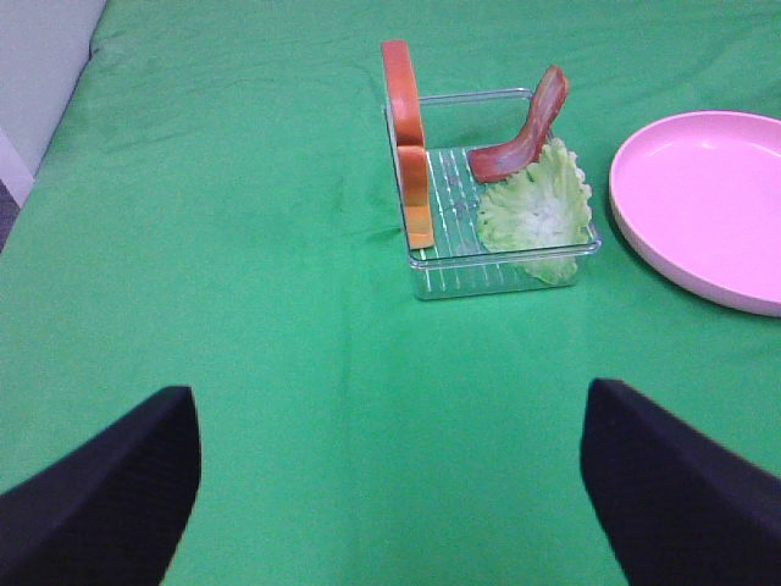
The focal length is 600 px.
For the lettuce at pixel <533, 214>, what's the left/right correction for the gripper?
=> 0.123 meters right
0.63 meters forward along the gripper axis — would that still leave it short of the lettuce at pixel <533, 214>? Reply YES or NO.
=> NO
